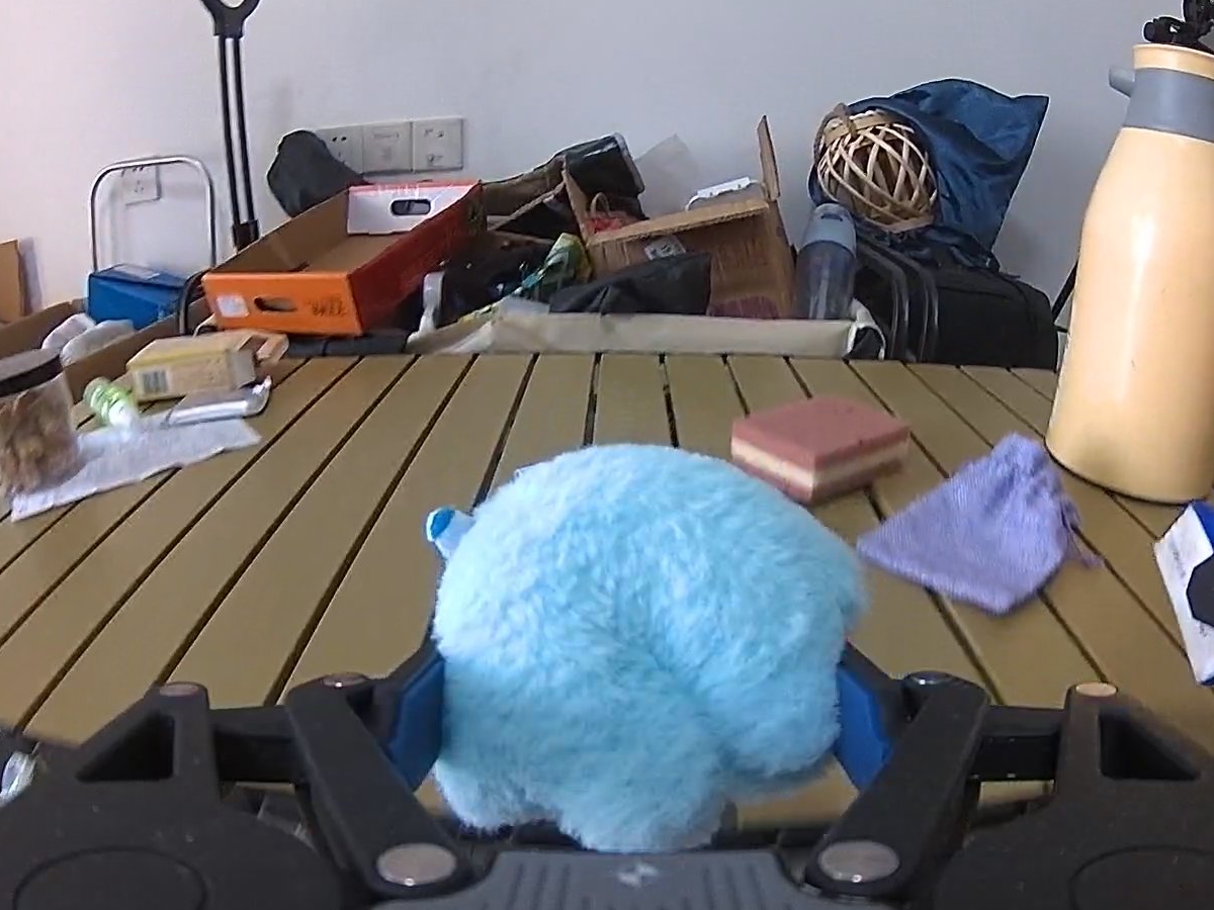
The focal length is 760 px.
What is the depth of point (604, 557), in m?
0.125
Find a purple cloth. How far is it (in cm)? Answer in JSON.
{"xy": [985, 538], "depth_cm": 38.5}
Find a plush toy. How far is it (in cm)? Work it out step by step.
Pixel: (642, 624)
Edges: (443, 654), (844, 641)
Size in the image = √((844 - 443)² + (654 - 641)²) = 401 px
Real size ≈ 6.8 cm
Distance = focal length × real size / size in the image = 760 × 6.8 / 401 = 12.9 cm
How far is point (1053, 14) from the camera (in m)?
1.052
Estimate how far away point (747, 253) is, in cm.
84.7
